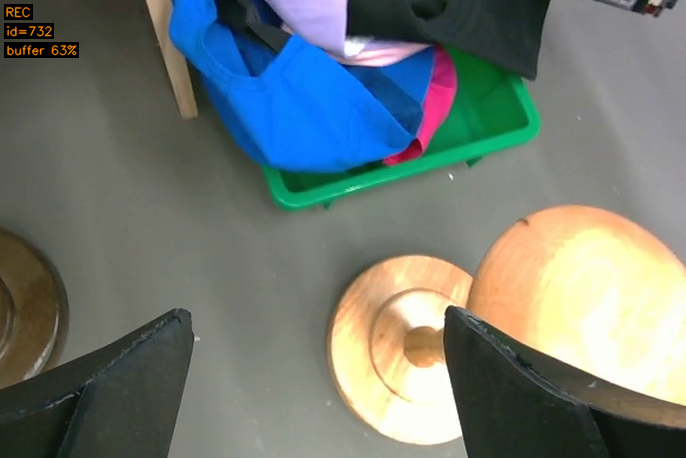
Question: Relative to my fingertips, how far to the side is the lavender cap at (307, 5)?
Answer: 7 mm left.

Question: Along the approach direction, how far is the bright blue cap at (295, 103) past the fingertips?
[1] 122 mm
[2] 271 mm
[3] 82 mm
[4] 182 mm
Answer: 4

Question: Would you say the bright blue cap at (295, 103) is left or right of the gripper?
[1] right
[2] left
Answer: 2

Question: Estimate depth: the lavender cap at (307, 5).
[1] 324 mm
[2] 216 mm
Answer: 1

